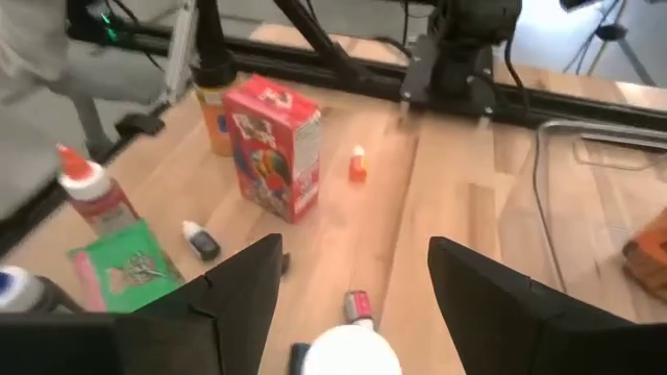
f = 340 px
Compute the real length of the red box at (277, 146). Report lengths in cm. Approx. 13.6 centimeters
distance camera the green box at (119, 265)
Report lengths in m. Approx. 0.164 meters
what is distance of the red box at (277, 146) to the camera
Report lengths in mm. Approx. 275 millimeters
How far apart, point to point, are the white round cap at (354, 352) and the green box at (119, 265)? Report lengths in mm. Approx. 121 millimeters
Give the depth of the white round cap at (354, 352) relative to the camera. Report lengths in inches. Approx. 6.2 inches
